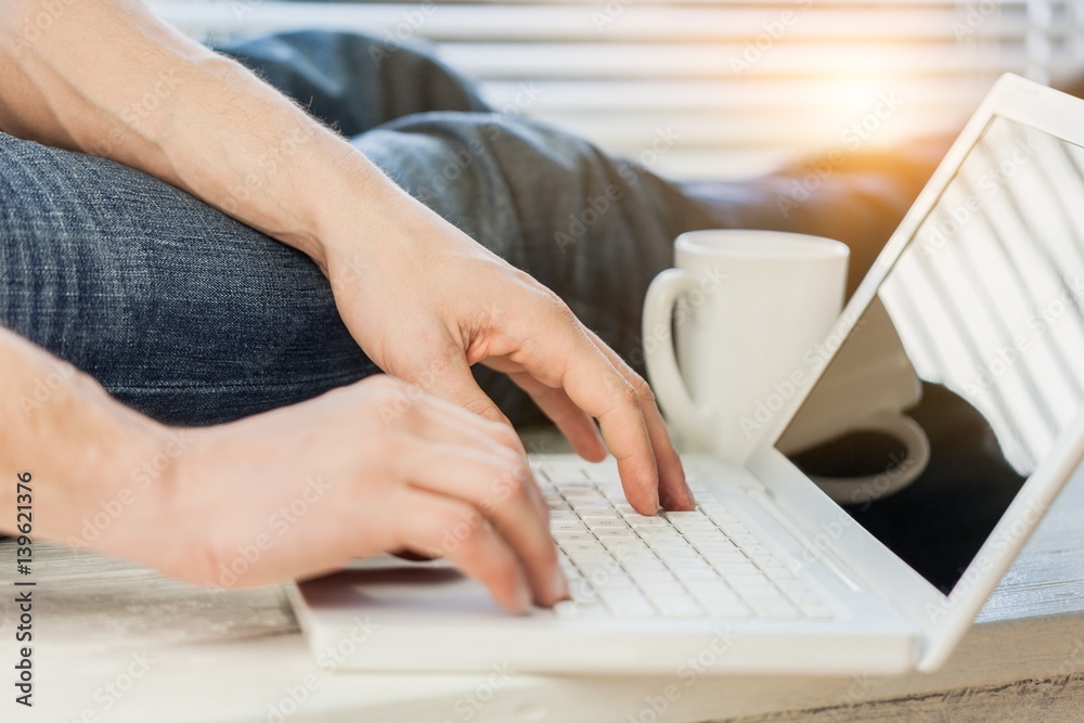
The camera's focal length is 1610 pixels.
Length of the mug rim at x=761, y=244 in meters? A rough figure will do. Tell me briefly. Answer: Roughly 0.08 m at its longest.
Length of the mug handle at x=669, y=358 in meters? A rough figure will do. Tell me briefly. Answer: Roughly 0.08 m at its longest.
Depth of the mug handle at x=669, y=358 from the viewer in meters? A rough figure will do. Answer in a sentence. Answer: I'd say 0.74 m.
Find the distance between the mug rim at x=761, y=244 and the camera. (in meters) A rough figure will do. Tell me briefly. Answer: Roughly 0.77 m from the viewpoint.
